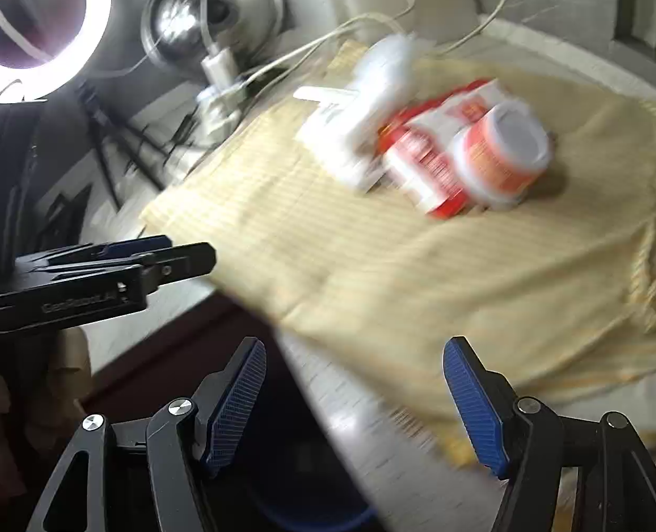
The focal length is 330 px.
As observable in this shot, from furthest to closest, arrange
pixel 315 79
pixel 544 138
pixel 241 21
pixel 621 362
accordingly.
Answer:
pixel 241 21 → pixel 315 79 → pixel 544 138 → pixel 621 362

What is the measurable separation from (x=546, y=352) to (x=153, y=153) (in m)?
0.60

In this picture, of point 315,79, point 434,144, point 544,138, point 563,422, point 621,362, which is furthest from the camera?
point 315,79

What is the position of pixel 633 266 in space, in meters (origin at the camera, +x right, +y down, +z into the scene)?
(0.210, 0.002, 0.150)

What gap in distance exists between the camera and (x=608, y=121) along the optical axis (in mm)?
234

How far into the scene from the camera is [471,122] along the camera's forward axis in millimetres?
229

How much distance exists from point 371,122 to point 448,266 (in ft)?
0.43

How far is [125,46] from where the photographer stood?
0.45 metres

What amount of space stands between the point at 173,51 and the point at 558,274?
2.334 ft

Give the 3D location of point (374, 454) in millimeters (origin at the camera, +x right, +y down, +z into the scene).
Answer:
(26, 117, 175)

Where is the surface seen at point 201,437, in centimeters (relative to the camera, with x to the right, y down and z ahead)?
(-3.2, 4.3, 6.8)

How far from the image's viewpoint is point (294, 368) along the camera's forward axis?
0.22 m

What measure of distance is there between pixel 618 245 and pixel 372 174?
0.21 m

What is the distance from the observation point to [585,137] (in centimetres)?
23.2

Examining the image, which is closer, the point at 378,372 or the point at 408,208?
the point at 378,372

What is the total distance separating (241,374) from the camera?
0.09 meters

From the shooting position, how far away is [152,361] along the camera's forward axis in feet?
0.92

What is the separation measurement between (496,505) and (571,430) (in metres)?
0.13

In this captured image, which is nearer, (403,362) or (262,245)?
(403,362)

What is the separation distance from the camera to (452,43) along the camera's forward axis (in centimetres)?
45.5

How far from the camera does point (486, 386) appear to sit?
3.12 inches

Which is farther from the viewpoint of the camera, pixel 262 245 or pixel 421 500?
pixel 262 245

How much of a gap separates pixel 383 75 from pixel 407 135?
0.07 meters
